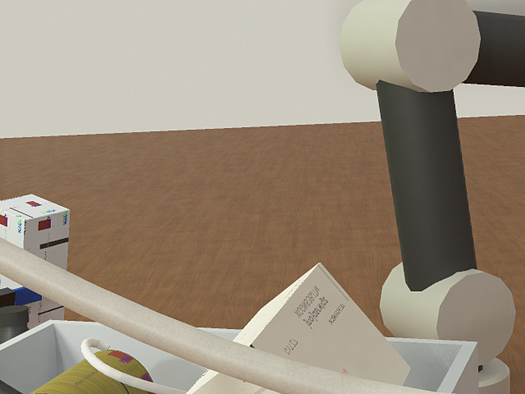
How far does the camera sit from the point at (x=128, y=350)?
It's 93.8 cm away.

Is it the case that the point at (x=43, y=389) lies farther from the camera than the point at (x=417, y=280)? Reply YES or NO.
NO

What distance separates the point at (x=504, y=287) from the camera?
That's 115.4 cm.

How far does the camera sit from the point at (x=390, y=148)?
Depth: 114.0 cm.

the depth at the point at (x=521, y=20)?
117.5 cm.

